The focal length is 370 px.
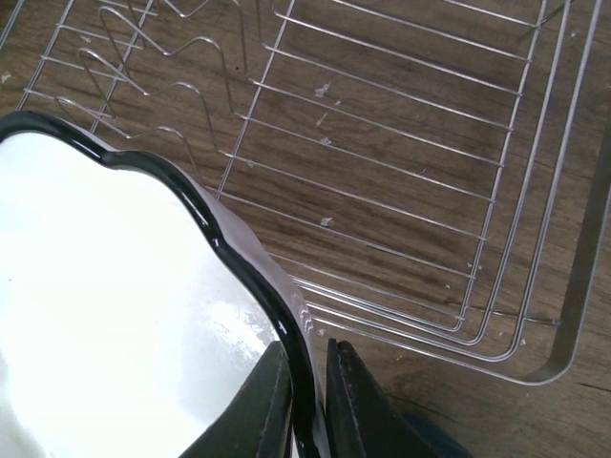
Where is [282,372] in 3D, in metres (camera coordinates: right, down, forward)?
(-0.004, 0.029, 0.076)

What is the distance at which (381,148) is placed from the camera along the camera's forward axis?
305mm

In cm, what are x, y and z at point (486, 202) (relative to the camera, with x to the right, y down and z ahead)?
(14.8, -2.1, 30.0)

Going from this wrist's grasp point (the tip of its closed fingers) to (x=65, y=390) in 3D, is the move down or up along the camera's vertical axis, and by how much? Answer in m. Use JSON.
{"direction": "down", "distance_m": 0.020}

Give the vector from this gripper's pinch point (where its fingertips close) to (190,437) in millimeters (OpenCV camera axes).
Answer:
(-37, 31, 20)

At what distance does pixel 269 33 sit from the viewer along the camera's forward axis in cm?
32.0

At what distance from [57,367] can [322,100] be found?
26.2 cm

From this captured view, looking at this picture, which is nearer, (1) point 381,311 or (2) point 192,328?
(2) point 192,328

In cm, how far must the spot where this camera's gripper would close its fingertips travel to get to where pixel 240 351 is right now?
2.6

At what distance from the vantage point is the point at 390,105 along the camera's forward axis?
31.1 cm

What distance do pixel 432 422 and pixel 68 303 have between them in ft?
0.855

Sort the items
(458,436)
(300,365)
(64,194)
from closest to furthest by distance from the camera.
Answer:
(300,365) → (64,194) → (458,436)

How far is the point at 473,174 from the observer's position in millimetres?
303

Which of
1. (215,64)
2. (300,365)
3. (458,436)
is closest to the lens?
(300,365)

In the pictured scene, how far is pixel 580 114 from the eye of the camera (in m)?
0.311

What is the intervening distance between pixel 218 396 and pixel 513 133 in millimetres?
310

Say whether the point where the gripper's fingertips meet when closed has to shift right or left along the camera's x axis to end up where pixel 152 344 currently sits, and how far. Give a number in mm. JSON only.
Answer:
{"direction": "left", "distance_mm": 50}

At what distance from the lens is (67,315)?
0.122 m

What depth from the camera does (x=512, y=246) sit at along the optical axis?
0.295 meters

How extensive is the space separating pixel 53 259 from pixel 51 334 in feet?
0.086

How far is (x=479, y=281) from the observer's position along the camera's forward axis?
0.291m

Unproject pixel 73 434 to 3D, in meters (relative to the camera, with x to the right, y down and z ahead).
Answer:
(-0.077, 0.068, 0.122)

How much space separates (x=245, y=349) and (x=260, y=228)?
18.9 centimetres

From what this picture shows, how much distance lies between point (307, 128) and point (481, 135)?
0.145 meters

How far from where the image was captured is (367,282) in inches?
11.41

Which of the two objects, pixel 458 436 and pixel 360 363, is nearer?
pixel 360 363

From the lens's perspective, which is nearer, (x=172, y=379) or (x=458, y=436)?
(x=172, y=379)
